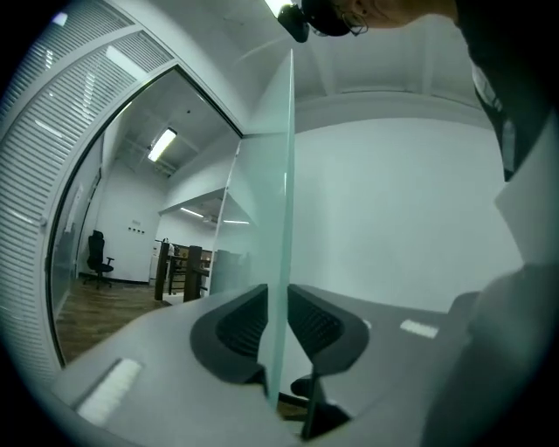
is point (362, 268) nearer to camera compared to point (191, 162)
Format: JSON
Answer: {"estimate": true}
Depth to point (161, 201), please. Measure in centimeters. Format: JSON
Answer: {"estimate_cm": 284.2}
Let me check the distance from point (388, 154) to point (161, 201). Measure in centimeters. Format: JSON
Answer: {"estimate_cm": 450.1}
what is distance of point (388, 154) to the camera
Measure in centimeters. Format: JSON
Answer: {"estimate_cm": 71.1}
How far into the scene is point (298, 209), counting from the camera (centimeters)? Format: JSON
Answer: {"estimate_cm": 92.2}
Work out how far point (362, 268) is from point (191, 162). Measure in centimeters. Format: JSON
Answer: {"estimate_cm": 337.6}
